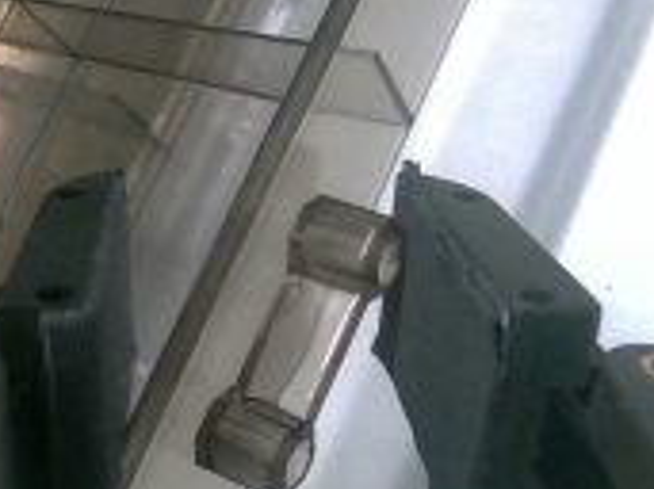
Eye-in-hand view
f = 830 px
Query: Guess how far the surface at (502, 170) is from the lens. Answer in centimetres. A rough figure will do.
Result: About 15 centimetres.
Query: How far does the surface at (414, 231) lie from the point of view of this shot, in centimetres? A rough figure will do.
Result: About 11 centimetres.
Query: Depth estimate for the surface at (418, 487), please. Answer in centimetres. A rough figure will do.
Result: About 14 centimetres.
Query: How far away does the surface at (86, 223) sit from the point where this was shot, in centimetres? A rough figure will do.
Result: About 9 centimetres.
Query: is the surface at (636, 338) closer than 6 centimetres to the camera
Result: No.
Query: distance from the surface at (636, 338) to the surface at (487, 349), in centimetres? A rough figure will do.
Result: About 6 centimetres.
